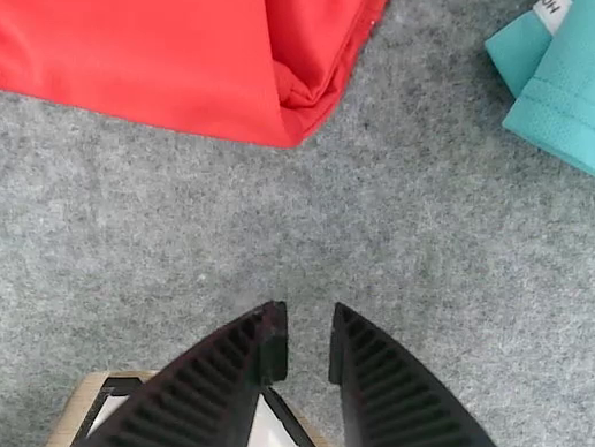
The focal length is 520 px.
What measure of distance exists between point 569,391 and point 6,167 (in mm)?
248

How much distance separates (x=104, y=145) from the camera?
0.637 ft

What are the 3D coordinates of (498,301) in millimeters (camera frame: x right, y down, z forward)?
(84, 32, 212)

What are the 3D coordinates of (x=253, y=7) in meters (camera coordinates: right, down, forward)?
(-0.012, -0.059, 0.145)

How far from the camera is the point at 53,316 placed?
215 millimetres

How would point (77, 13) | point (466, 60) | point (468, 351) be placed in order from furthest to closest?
point (468, 351) → point (466, 60) → point (77, 13)

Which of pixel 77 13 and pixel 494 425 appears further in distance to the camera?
pixel 494 425

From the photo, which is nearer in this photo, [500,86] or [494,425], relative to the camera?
[500,86]

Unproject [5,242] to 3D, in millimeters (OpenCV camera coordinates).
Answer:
(-112, 7, 206)

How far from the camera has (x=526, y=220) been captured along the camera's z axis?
20.2 centimetres

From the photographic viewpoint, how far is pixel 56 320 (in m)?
0.215

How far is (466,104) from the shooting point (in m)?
0.189

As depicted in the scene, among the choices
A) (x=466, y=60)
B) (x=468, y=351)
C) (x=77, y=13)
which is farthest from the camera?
(x=468, y=351)

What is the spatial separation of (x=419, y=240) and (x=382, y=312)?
1.36 inches

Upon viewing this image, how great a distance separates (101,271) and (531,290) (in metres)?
0.174

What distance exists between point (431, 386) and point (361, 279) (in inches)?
4.44

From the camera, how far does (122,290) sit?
0.693 feet

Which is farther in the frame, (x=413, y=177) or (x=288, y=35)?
(x=413, y=177)

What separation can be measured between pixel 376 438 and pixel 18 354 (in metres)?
0.186

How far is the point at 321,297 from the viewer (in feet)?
0.695

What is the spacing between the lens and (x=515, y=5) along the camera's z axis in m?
0.179

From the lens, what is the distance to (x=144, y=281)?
21.0cm

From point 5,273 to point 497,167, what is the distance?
19.5 centimetres
